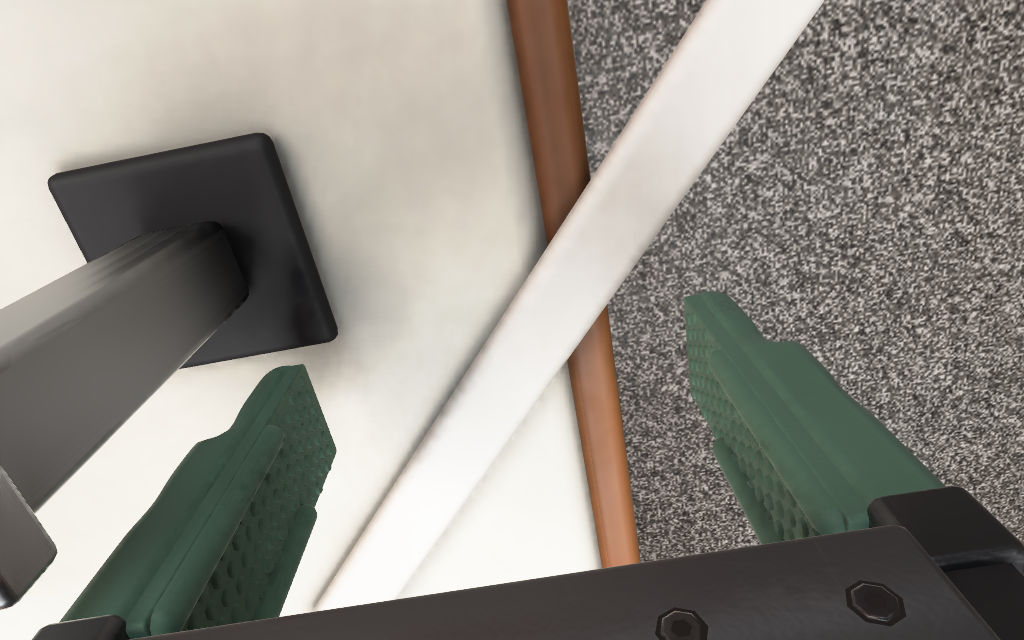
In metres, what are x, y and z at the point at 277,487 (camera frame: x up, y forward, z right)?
(-0.035, 0.125, -0.049)

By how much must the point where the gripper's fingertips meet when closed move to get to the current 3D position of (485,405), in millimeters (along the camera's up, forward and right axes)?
(-9, 14, -5)

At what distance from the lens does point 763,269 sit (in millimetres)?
952

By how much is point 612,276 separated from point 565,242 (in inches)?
0.60

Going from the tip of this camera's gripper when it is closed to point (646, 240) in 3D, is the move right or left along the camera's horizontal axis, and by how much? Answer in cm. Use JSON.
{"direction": "right", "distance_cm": 3.6}

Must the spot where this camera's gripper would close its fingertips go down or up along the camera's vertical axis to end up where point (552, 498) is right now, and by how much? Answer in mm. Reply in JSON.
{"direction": "down", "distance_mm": 43}

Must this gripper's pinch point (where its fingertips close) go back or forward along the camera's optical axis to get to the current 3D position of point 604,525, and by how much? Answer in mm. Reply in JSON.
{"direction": "forward", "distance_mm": 45}

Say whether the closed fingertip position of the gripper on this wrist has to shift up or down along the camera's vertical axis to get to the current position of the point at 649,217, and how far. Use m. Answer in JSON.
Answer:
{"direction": "up", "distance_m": 0.040}

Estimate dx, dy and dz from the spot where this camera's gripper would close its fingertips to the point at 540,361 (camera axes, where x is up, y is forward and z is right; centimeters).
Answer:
(0.3, 0.9, 1.1)

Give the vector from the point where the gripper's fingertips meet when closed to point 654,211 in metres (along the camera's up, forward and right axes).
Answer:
(0.041, -0.008, 0.038)

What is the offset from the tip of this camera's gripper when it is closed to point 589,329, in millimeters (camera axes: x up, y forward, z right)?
(12, 14, 25)

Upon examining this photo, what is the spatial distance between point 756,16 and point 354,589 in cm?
19.8

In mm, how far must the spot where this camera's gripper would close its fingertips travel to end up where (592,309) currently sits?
30

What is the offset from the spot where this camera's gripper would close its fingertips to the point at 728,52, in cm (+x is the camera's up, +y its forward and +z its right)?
(7.3, -2.3, 5.0)

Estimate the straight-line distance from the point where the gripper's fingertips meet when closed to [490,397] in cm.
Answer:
1.5

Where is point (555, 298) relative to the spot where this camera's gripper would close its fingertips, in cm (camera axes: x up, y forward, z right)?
(2.0, 0.1, 1.4)

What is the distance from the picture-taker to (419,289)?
0.527 ft

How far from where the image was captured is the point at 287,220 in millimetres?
146

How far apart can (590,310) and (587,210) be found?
0.027 meters

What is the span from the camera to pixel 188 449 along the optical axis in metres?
0.181
